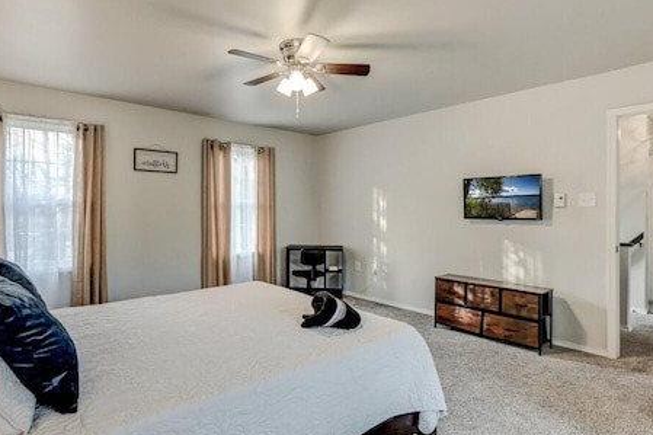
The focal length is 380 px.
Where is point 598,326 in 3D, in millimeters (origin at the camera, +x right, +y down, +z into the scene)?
(2412, 976, 3682)

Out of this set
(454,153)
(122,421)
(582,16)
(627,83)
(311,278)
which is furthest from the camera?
(311,278)

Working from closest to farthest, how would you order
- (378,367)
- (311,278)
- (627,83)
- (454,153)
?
(378,367) → (627,83) → (454,153) → (311,278)

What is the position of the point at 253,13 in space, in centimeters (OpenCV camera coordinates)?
(-45, -124, 229)

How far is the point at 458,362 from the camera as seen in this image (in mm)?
3357

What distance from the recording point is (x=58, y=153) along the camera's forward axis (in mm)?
3620

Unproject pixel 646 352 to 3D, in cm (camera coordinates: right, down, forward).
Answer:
(285, 121, 374)

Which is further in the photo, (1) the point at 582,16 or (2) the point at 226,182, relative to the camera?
(2) the point at 226,182

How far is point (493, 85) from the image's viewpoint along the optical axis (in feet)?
12.7

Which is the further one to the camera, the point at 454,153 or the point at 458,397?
the point at 454,153

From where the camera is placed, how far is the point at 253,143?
530 centimetres

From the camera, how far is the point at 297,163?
5.90 meters

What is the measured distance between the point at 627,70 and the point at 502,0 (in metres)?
1.95

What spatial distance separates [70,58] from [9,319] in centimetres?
257

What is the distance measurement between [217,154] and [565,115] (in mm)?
3787

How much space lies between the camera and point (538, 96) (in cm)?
398

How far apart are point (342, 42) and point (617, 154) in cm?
264

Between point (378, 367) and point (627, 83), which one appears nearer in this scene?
point (378, 367)

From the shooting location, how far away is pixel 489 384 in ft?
9.74

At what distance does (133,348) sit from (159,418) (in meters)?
0.68

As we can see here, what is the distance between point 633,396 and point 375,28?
308cm

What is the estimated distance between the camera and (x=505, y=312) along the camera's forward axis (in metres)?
3.85

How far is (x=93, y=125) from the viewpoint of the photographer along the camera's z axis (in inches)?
149
